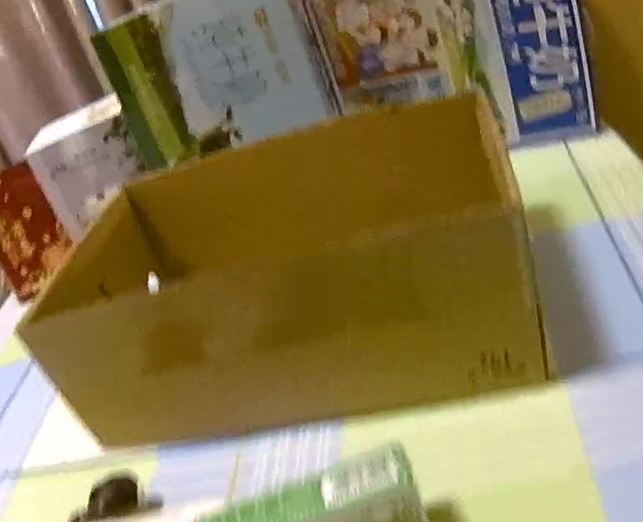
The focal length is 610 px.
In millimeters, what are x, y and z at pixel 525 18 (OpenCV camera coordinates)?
(202, -260, 592)

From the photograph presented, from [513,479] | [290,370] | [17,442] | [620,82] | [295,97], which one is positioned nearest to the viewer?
[513,479]

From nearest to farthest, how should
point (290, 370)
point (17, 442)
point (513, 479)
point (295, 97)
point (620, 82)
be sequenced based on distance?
point (513, 479) → point (290, 370) → point (17, 442) → point (295, 97) → point (620, 82)

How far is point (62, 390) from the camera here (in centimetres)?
41.6

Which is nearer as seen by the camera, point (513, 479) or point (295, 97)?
point (513, 479)

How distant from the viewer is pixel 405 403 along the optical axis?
0.39 meters

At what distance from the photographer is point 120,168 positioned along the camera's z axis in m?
0.67

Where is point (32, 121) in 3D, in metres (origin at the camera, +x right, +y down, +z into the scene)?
(-0.797, -0.420, 1.590)

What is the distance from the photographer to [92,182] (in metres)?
0.68

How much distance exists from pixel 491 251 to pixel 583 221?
0.778 feet

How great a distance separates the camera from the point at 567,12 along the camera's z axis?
1.899ft

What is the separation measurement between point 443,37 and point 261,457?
0.46 m

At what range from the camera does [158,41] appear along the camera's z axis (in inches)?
23.39

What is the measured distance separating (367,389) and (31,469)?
305mm

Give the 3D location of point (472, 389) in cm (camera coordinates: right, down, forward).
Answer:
(9.4, 7.8, 37.3)

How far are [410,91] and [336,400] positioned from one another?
38.8 centimetres

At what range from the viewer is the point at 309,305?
350 millimetres

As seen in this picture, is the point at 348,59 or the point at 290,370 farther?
the point at 348,59

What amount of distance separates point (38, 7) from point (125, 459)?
1.41 metres

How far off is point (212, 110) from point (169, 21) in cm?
10.7

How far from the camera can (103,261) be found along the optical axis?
50.4cm

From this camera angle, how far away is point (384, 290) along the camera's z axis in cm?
33.9

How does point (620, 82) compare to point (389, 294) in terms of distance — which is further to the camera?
point (620, 82)
